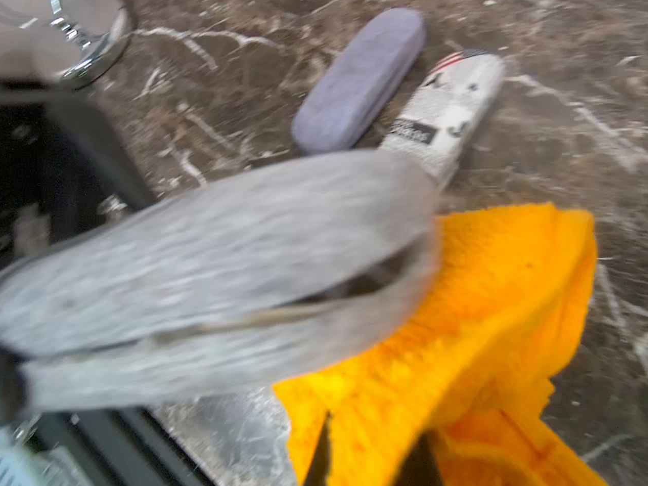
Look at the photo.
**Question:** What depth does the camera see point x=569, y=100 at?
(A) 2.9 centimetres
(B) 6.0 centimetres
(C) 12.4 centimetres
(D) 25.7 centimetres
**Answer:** D

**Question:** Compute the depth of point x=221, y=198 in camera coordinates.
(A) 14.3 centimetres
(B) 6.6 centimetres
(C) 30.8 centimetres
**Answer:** B

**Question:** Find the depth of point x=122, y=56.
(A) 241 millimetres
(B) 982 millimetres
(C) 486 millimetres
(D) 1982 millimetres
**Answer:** C

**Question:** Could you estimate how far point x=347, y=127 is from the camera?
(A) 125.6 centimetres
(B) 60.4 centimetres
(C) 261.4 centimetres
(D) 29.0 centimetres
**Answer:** D

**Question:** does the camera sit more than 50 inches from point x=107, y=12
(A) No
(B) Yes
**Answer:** A

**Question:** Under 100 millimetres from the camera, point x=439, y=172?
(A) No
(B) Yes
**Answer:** A

